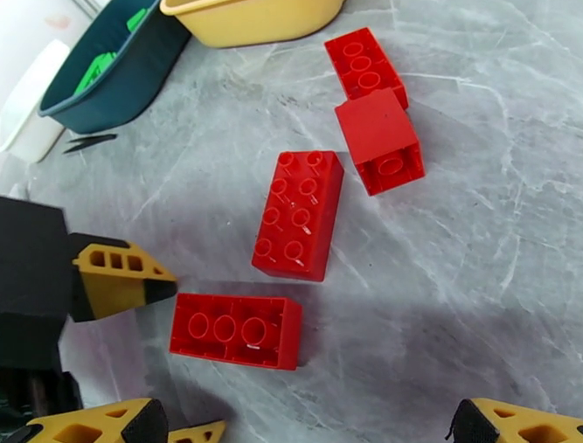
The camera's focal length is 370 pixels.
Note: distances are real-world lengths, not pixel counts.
1. Distance from point x=53, y=318 to point x=517, y=24? Roughly is fine. Reply in plain English.
Around 12 inches, point to point.
2. So how far is point x=334, y=50 from point x=533, y=162? Roughly is fine. Reply in plain English.
Roughly 5 inches in a straight line.
3. Give an estimate of the distance between point x=466, y=428 and point x=92, y=173. Roughly is fine. Reply in plain English.
Close to 14 inches.
4. Tell which is farther away: point x=533, y=162 or point x=53, y=318. Reply in plain English.
It would be point x=533, y=162.
5. Say the depth of point x=92, y=173. Roughly is fine. Reply in plain English.
It's roughly 12 inches from the lens.
